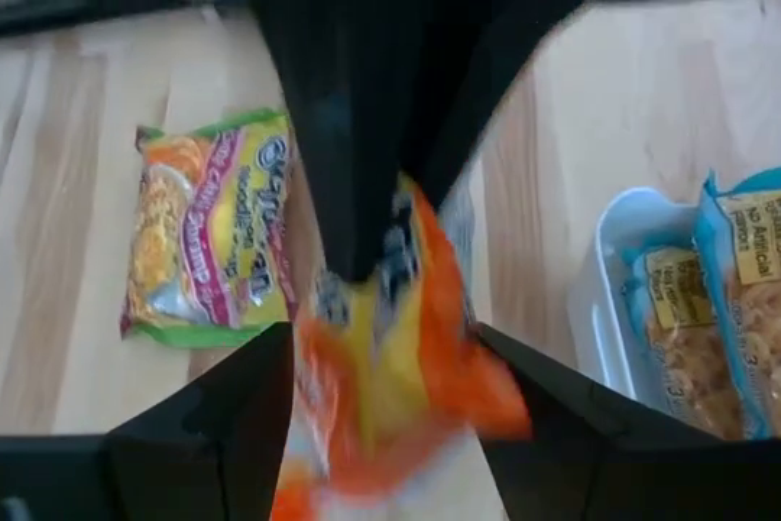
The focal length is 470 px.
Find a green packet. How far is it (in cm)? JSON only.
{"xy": [208, 280], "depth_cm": 26.0}
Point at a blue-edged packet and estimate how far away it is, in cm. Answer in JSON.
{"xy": [742, 229], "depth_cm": 16.6}
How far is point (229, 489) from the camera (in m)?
0.06
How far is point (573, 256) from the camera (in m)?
0.25
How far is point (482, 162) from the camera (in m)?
0.28
